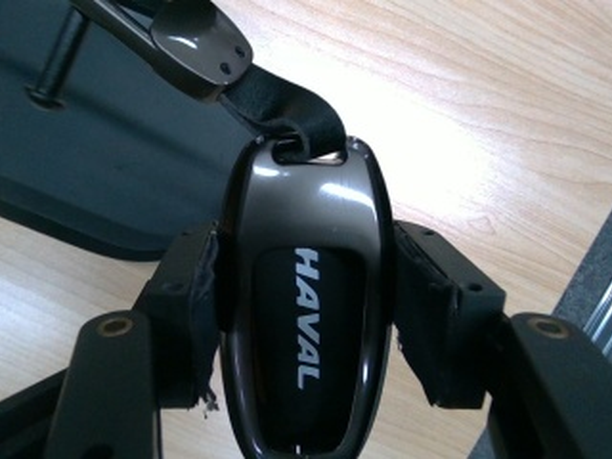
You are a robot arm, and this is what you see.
Say the depth of the counter seen at (477, 106).
[a] 0.141 meters
[b] 0.286 meters
b

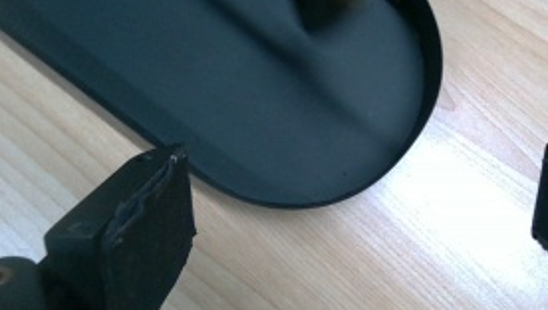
Say the depth of the unlabelled black tray seen at (203, 60).
[a] 0.560 meters
[b] 0.839 meters
[c] 0.249 meters
[d] 0.374 meters
c

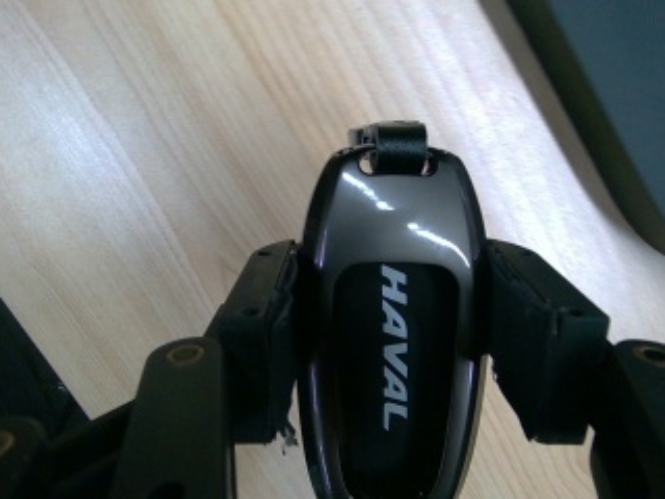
Say the depth of the glossy dark car key fob seen at (389, 344).
[a] 0.039 meters
[b] 0.084 meters
[c] 0.387 meters
[d] 0.180 meters
b

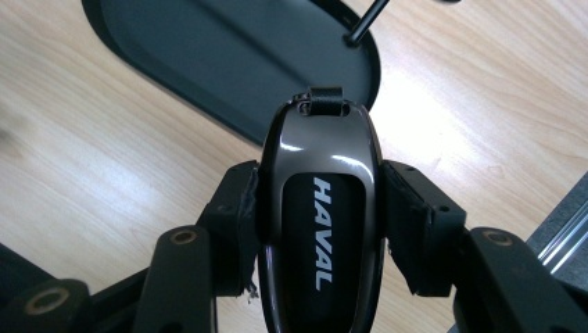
Say the depth of the haval key fob seen at (319, 214).
[a] 0.084 meters
[b] 0.029 meters
[c] 0.049 meters
a

